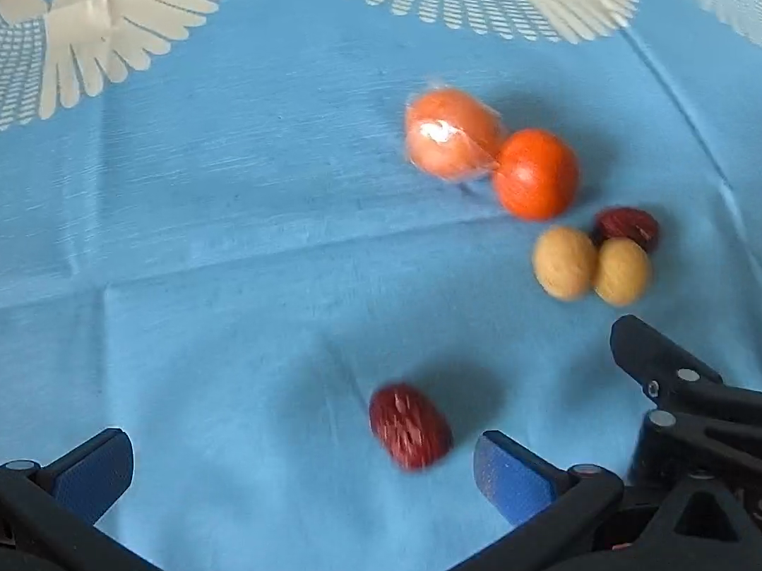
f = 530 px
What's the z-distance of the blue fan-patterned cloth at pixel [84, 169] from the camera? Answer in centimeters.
22.8 centimeters.
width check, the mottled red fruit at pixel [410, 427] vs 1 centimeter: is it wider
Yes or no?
Yes.
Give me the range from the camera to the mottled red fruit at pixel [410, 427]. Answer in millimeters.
165 millimeters.
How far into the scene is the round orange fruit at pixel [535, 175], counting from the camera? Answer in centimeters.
18.4 centimeters.
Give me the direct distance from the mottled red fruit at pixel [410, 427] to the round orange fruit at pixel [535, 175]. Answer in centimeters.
10.6 centimeters.
